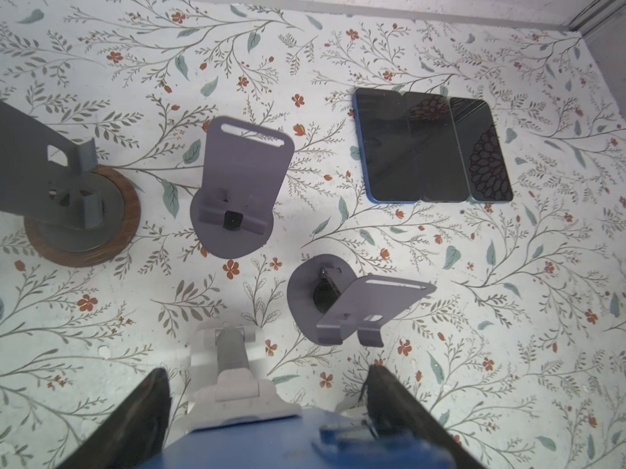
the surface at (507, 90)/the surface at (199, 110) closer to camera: The surface at (199, 110).
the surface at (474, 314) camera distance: 0.340 meters.
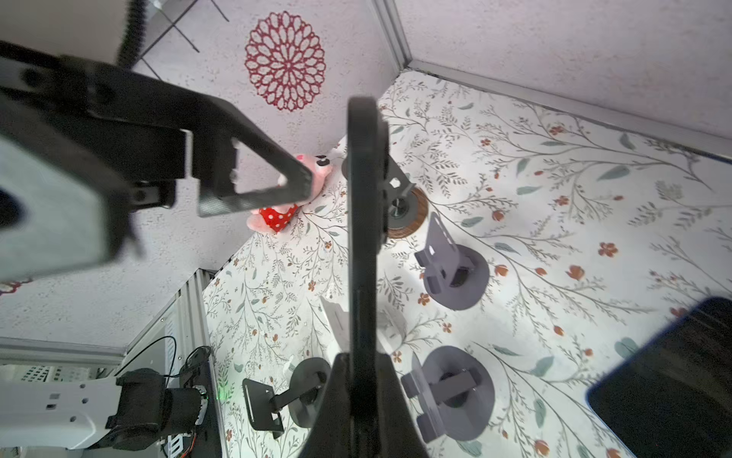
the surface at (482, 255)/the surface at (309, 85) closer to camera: The surface at (482, 255).
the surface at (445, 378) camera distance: 0.302 meters.
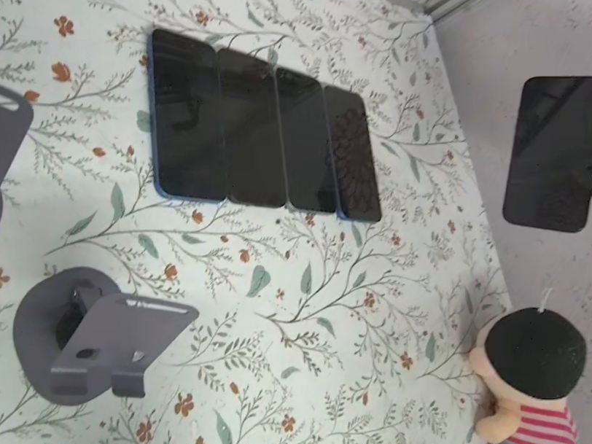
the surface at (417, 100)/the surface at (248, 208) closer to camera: The surface at (248, 208).
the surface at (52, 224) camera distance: 0.324 meters.
